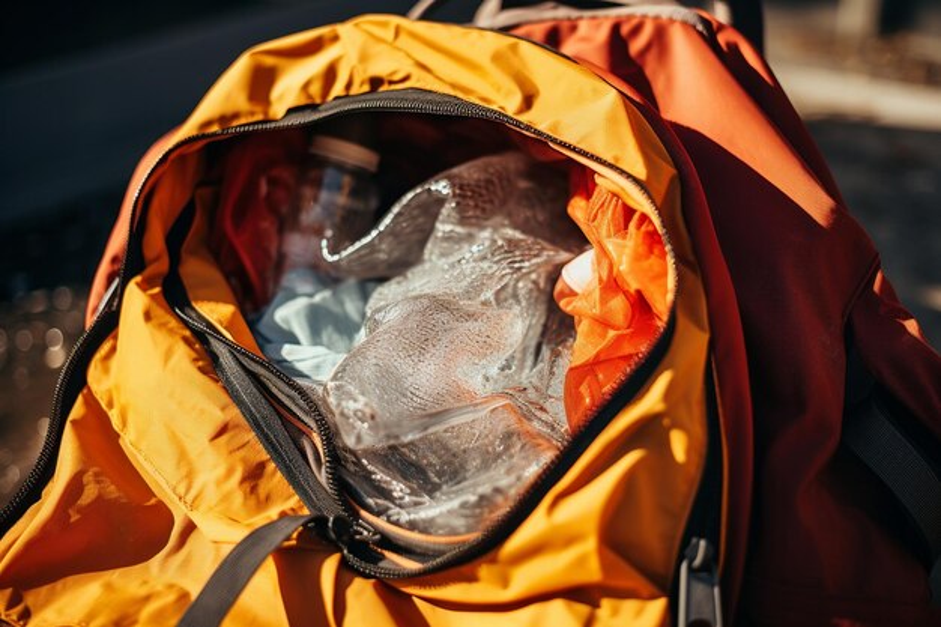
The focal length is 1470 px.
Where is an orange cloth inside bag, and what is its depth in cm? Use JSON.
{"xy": [612, 295], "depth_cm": 64.6}
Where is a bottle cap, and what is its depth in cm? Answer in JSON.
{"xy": [344, 152], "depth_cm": 77.3}
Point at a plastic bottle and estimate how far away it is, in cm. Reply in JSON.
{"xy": [329, 199], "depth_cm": 78.4}
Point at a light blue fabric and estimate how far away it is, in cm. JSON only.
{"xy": [313, 324], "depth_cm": 74.1}
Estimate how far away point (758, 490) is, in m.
0.619
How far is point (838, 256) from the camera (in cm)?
64.2
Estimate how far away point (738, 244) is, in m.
0.647
